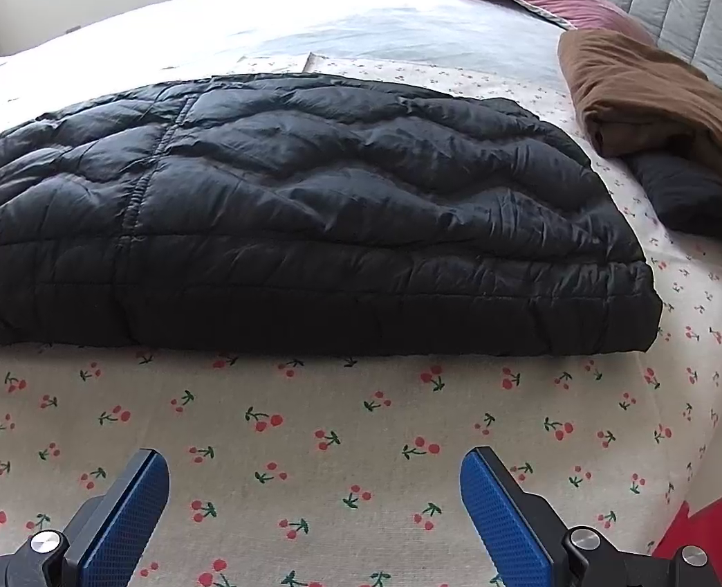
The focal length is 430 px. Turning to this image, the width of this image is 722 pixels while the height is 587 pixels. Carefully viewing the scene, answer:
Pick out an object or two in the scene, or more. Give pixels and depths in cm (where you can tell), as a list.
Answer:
- brown garment (654, 108)
- cherry-print bedspread (315, 440): 19.6 cm

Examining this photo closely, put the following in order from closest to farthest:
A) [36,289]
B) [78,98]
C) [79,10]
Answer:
[36,289], [78,98], [79,10]

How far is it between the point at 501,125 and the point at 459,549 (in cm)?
27.5

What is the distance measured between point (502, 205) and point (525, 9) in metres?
1.438

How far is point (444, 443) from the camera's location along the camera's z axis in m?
0.201

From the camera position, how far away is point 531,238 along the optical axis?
222 mm

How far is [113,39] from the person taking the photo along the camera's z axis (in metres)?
0.758

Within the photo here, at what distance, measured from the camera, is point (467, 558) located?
0.163m

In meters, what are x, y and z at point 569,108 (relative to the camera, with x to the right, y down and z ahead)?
(0.314, -0.278, 0.539)

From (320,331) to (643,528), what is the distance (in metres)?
0.213

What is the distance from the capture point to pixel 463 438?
0.203 metres

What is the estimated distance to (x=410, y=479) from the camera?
187 millimetres

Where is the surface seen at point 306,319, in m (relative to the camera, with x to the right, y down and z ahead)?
(-0.026, 0.013, 0.208)

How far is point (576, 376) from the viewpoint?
0.767ft

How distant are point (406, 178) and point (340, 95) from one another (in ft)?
0.321

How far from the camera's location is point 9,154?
22.9cm

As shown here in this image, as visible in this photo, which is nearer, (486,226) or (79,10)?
(486,226)

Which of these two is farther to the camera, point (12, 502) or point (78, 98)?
point (78, 98)
